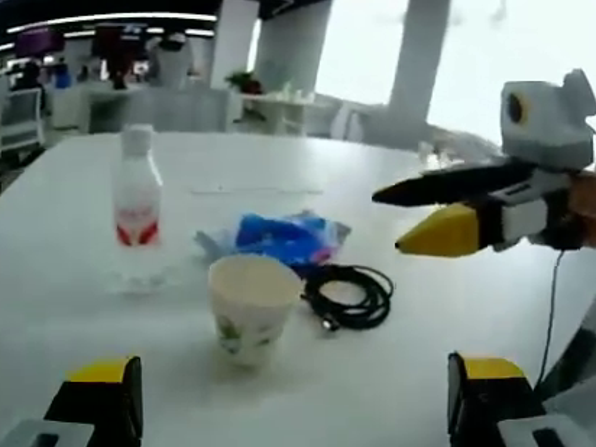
- Subtracting the camera distance of the blue packet at (279,235) from that of the paper cup, is the result negative or positive? Return JSON.
- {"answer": "negative"}
- Taking image rows numbered from the bottom, is the row of the blue packet at (279,235) minus the row of the paper cup negative or positive? Return JSON.
- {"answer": "positive"}
